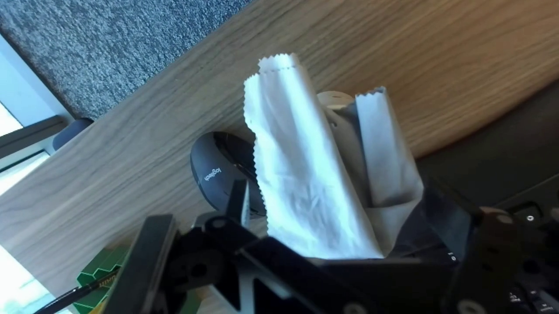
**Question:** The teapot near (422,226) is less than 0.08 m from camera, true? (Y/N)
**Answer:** can't see any teapot

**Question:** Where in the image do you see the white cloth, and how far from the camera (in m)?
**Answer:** (301,165), 0.181 m

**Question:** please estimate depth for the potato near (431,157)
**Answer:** no potato in this image

